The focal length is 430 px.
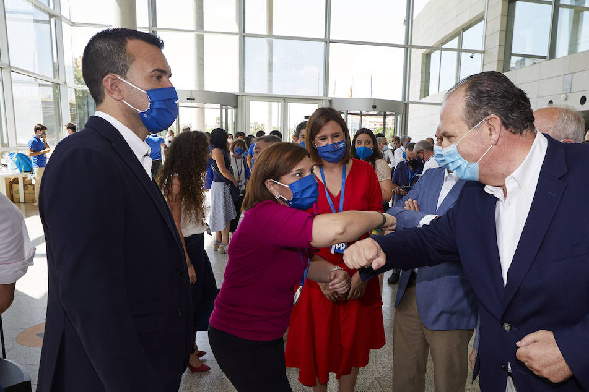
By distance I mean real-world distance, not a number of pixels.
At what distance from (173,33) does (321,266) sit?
13.7m

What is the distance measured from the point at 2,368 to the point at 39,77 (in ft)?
47.4

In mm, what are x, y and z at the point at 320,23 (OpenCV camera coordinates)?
(903, -5516, 14364)

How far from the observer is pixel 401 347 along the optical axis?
2364mm

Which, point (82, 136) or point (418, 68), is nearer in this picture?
point (82, 136)

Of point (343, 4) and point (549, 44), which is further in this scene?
point (343, 4)

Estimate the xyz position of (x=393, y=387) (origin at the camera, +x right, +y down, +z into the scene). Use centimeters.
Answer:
(57, 109, 236)

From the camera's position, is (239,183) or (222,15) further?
(222,15)

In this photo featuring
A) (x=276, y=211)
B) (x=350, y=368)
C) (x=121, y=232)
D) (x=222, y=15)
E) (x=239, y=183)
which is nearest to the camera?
(x=121, y=232)

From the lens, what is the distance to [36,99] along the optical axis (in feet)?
47.8

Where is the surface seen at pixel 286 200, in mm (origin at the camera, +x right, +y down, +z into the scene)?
(-29, 21, 1948)

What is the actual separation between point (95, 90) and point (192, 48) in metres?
13.6

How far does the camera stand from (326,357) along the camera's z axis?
94.1 inches

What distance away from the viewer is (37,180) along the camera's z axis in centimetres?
1116

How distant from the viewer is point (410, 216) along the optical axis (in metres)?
2.28

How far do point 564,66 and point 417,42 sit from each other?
5.87 metres

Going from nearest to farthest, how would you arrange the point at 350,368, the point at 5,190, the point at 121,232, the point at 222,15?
1. the point at 121,232
2. the point at 350,368
3. the point at 5,190
4. the point at 222,15

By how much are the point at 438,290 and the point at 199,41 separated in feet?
44.9

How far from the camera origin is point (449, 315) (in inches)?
82.3

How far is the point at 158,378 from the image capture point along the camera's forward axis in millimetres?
1249

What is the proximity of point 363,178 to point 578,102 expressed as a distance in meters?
10.6

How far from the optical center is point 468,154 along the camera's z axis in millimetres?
1329

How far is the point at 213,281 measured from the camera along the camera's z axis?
11.9 ft
